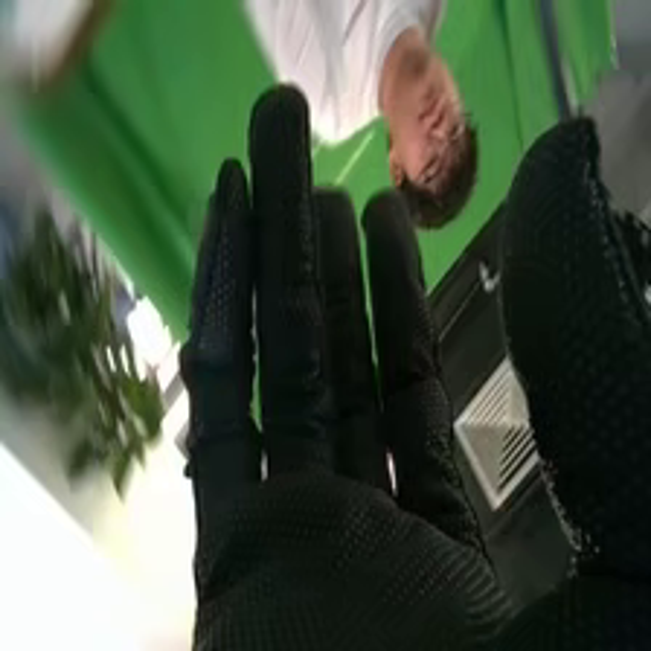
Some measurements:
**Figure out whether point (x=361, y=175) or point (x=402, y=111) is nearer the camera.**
point (x=402, y=111)

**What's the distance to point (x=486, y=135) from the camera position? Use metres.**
1.38

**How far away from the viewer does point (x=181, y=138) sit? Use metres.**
1.27

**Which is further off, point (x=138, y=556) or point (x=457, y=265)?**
point (x=457, y=265)

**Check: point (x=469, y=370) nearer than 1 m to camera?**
No.

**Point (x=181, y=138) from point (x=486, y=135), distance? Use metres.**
1.24

